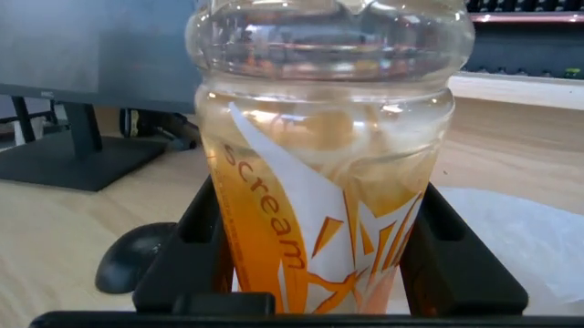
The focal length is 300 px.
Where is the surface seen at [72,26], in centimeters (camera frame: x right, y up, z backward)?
(-28.1, 17.7, -37.6)

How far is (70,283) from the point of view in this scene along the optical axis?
248 millimetres

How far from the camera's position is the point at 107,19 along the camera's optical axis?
365 mm

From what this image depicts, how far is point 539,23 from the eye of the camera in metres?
1.480

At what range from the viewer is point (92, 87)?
0.384 meters

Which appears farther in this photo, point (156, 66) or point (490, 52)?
point (490, 52)

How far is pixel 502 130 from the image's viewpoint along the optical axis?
355 millimetres

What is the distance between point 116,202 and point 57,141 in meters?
0.273

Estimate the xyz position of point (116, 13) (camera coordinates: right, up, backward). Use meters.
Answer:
(-0.215, 0.186, -0.361)

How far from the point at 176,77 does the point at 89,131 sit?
219 mm

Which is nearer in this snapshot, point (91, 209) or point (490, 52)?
point (91, 209)

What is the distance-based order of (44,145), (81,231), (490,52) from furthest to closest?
(490,52), (44,145), (81,231)

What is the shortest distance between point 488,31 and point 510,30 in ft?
0.341

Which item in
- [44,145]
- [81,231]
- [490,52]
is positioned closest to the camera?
[81,231]

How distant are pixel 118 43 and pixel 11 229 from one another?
24.1cm

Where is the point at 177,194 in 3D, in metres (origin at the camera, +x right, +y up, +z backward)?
(-0.153, -0.040, -0.397)

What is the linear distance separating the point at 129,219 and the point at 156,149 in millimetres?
198

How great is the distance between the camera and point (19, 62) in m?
0.405

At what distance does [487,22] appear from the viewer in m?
1.552

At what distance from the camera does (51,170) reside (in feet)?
1.405

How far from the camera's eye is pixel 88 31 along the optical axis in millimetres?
373

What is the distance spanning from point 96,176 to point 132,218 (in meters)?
0.122
